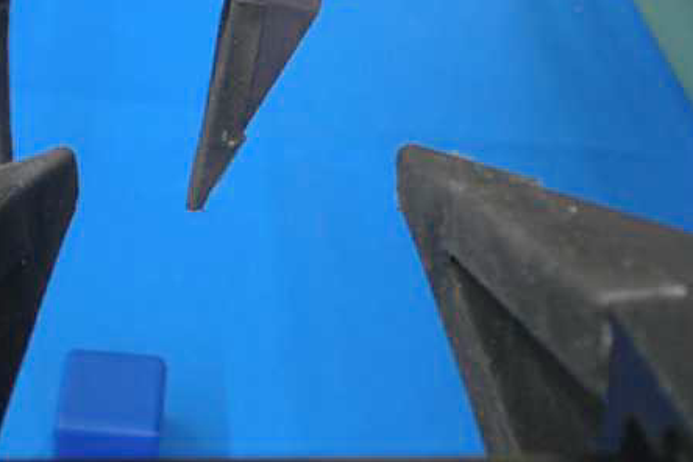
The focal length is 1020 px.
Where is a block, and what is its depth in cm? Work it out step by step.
Pixel: (111, 400)
Edge pixels: (58, 404), (162, 411)
Apparent span = sqrt((162 - 58)^2 + (411 - 404)^2) = 104 px
Real span: about 3.7 cm
Depth = focal length * real span / apparent span = 1020 * 3.7 / 104 = 36.3 cm
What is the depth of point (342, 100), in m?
0.619
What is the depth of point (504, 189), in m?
0.128
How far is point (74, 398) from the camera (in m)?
0.366
